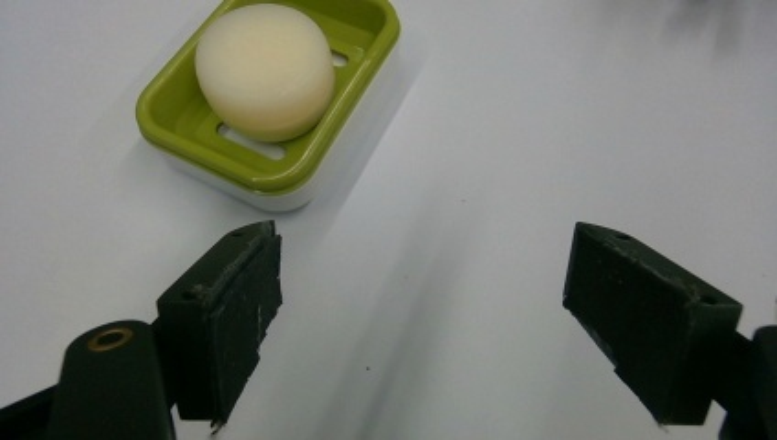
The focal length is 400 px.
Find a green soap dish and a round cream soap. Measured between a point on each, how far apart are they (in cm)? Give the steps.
Green soap dish: at (175, 114), depth ≈ 20.1 cm
Round cream soap: at (264, 72), depth ≈ 18.3 cm
Offset across the image ≈ 5.3 cm
Depth offset = 20.1 - 18.3 = 1.8 cm
Total distance = √(offset across the image² + depth offset²) = √(5.3² + 1.8²) = 5.6 cm
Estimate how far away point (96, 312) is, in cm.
18.6
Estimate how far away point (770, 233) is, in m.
0.213
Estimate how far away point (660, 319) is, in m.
0.071
